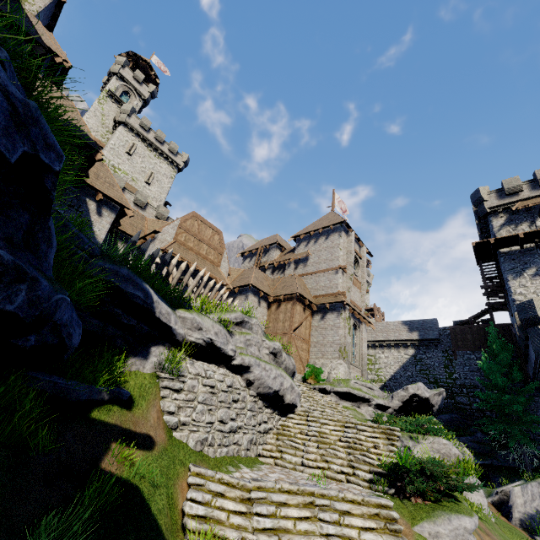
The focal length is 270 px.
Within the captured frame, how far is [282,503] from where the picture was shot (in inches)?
275

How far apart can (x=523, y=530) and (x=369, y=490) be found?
44.9 feet

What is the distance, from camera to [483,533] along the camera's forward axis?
10273 millimetres

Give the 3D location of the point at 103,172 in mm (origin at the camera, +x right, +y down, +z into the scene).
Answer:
(-10473, -6125, 16969)

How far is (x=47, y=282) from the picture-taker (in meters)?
3.34

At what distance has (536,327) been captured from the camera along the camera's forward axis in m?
18.0

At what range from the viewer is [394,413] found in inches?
851

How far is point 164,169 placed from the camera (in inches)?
1708

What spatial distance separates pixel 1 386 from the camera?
407 cm

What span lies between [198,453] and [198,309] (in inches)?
186

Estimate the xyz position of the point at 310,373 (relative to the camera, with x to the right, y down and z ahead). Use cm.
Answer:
(314, 794, 2075)

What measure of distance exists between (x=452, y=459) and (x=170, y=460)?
10595 mm

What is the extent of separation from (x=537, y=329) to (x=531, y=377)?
12929 millimetres

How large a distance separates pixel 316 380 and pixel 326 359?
297cm

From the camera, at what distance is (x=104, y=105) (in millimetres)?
40312

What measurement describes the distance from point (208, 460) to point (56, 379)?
17.1ft

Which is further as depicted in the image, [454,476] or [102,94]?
[102,94]

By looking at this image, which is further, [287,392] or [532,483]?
[532,483]

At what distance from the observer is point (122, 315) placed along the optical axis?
6617 millimetres

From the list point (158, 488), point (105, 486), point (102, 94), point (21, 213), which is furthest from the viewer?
point (102, 94)

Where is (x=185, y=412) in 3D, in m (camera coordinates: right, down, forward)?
(-2.53, 4.25, 8.06)

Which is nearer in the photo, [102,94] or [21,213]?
[21,213]

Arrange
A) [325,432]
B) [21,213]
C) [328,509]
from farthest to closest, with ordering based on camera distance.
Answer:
[325,432], [328,509], [21,213]
